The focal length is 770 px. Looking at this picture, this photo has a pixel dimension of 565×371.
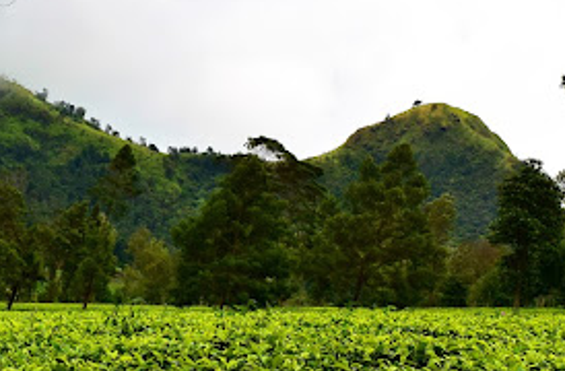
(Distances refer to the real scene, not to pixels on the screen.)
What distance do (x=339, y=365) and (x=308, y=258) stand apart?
4443 centimetres

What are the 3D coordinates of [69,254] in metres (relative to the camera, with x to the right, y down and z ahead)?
(-14.49, 4.69, 50.50)

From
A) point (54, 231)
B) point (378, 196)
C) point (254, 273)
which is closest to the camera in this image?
point (254, 273)

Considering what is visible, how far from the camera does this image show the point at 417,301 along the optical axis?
157 feet

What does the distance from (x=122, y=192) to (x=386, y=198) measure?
31.4m

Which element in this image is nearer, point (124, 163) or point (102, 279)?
point (102, 279)

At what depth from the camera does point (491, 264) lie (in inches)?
3080

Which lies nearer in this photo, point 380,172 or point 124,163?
point 380,172

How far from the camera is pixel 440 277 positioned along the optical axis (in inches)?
1984

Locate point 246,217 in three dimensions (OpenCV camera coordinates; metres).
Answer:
(-1.87, 1.62, 38.49)

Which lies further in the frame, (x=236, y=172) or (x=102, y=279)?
(x=102, y=279)

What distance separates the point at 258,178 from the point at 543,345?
31.4m

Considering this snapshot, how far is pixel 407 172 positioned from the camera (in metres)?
47.2

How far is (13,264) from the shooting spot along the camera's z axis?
140 ft

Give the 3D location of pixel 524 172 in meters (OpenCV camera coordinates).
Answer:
(12.40, -0.58, 42.99)

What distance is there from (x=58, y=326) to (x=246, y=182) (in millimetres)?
30763

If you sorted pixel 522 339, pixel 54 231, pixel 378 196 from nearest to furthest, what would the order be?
pixel 522 339 → pixel 378 196 → pixel 54 231

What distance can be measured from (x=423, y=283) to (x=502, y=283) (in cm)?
1652

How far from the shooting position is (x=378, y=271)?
143ft

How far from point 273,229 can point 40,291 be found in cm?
3578

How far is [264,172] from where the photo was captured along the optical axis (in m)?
38.3

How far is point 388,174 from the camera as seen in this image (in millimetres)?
45823

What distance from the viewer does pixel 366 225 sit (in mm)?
44541
